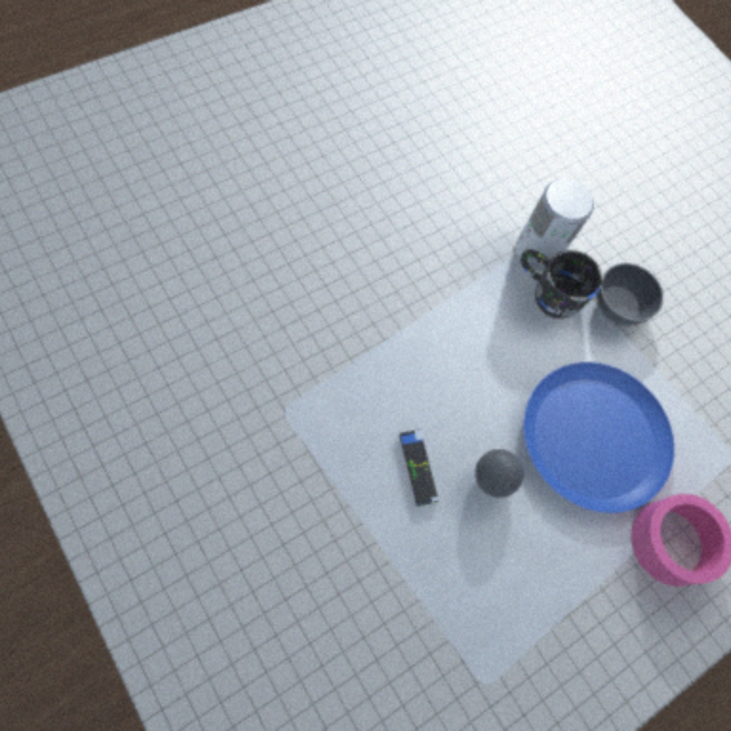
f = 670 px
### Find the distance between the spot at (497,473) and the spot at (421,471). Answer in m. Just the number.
0.091

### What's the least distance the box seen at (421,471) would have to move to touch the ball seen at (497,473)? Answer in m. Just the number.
0.048

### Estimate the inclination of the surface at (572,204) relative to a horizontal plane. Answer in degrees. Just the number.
0

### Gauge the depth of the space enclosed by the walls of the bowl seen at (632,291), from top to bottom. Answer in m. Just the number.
0.038

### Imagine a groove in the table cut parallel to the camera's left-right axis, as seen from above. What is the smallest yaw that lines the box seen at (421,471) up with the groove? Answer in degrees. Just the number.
78

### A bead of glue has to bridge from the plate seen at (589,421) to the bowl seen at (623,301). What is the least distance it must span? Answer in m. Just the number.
0.059

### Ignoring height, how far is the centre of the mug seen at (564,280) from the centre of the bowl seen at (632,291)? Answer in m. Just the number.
0.085

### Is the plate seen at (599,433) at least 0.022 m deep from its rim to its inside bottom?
no

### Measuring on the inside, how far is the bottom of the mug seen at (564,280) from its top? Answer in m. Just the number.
0.060

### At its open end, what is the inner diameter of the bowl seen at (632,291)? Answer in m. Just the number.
0.082

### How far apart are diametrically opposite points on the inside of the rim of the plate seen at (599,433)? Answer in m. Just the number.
0.190

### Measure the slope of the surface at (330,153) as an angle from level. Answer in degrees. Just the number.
0

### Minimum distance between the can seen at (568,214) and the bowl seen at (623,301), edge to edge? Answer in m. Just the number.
0.058

